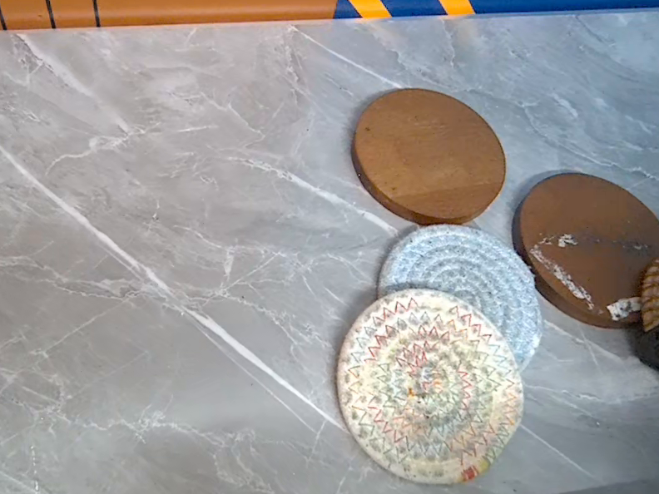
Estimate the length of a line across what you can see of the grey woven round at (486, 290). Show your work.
Physical span: about 10.3 cm
Endpoints: (393, 244), (541, 317)
Span in the image = sqrt((541 - 393)^2 + (317 - 244)^2) = 165 px
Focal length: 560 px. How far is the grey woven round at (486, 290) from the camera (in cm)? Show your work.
Distance = focal length * physical span / span in the image = 560 * 10.3 / 165 = 35.0 cm
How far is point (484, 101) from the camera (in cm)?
44.3
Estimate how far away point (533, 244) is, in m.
0.373
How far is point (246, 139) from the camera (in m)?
0.400
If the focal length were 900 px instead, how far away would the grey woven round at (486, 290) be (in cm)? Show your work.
Distance = focal length * physical span / span in the image = 900 * 10.3 / 165 = 56.2 cm
